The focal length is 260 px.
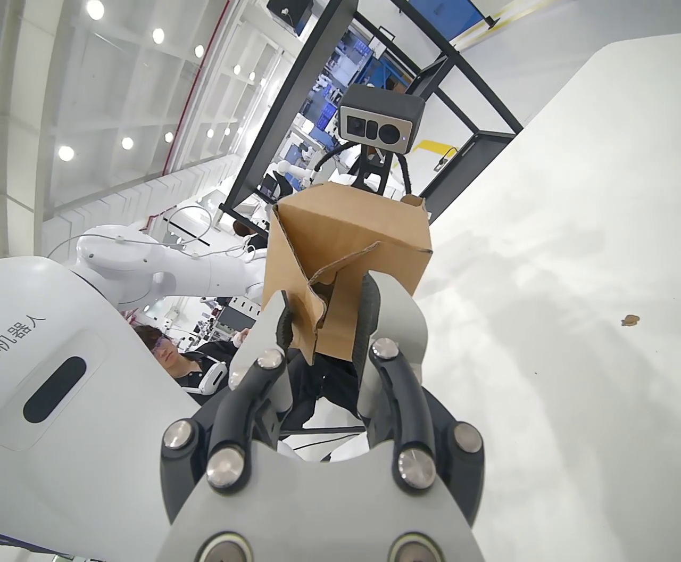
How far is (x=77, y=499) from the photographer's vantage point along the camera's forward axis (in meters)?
0.217

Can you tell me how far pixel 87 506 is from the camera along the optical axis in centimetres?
22.4

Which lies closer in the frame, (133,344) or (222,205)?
(133,344)

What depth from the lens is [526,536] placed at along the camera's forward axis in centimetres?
19.0

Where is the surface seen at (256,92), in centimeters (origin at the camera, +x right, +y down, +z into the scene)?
(-145.3, -348.4, 471.3)

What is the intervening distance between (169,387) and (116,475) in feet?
0.355

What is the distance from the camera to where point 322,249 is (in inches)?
5.26

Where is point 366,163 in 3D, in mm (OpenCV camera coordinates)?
(34, -115, 259)

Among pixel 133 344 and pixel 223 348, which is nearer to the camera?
pixel 133 344

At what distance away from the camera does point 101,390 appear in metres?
0.262

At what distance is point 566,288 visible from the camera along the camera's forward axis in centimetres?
27.2

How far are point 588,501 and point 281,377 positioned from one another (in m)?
0.267

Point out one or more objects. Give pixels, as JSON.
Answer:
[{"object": "small brown scrap", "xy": [631, 319]}]

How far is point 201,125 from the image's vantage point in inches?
182.58

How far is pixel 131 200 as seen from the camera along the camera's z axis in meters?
3.593

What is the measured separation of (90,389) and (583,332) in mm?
495

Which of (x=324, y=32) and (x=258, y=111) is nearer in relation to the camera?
(x=324, y=32)

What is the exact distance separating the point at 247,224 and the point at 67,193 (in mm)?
4108
